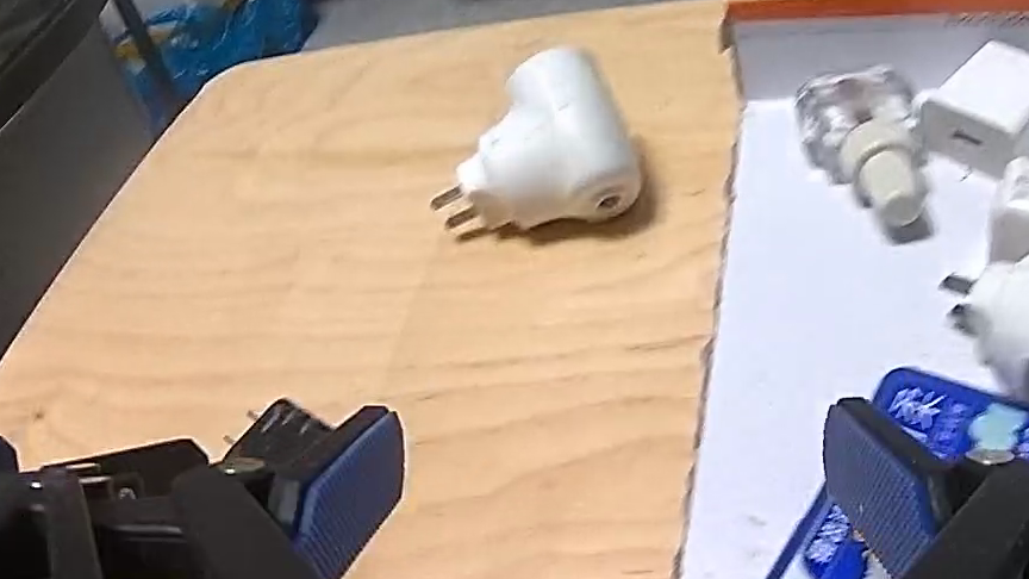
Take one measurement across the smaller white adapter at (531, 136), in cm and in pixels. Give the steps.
Physical size: about 6.1 cm
Opposite edges: (523, 63), (541, 224)
Size in pixels = sqrt((541 - 523)^2 + (224 - 63)^2) = 162 px
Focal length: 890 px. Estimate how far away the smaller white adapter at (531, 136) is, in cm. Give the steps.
Depth = focal length * physical size / size in pixels = 890 * 6.1 / 162 = 33.5 cm
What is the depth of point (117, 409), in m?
0.32
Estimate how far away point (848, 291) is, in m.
0.29
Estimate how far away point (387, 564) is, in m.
0.25
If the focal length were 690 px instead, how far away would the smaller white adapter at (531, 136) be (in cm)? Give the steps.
Depth = focal length * physical size / size in pixels = 690 * 6.1 / 162 = 26.0 cm
